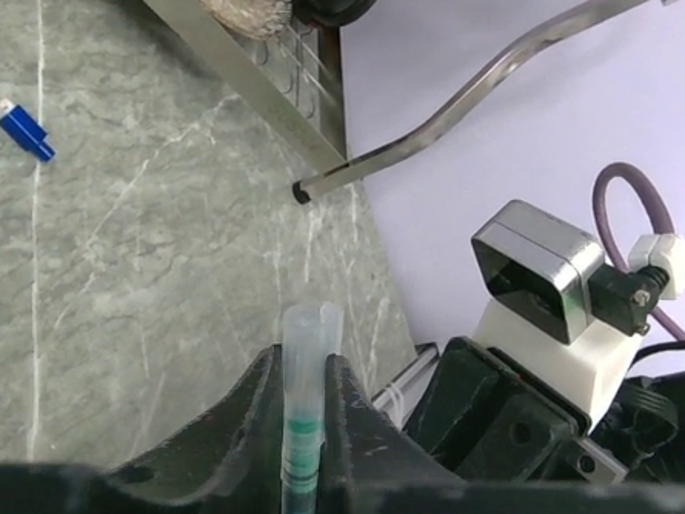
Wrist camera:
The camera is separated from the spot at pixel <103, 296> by 376 mm.
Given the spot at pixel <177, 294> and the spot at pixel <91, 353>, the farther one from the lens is the spot at pixel <177, 294>.
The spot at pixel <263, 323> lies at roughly 506 mm from the camera.
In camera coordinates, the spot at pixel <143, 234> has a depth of 418 mm.
